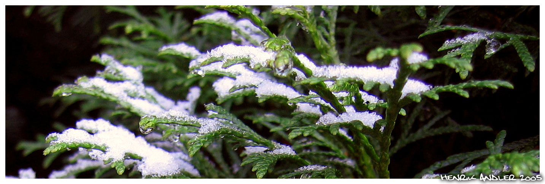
Next, the distance between the spot at pixel (424, 147) and the thuja branch near (395, 105). Measure in millimeters. Number only.
66

Next, the distance between the spot at pixel (483, 118) and the spot at pixel (247, 54). Measure in millimeters. Number only.
98

Find out if the spot at pixel (518, 19) is farther than 400mm from the camera
Return a boolean.
false

Is the thuja branch near (395, 105) nearer than 190mm to the camera or not? Return a boolean.
true

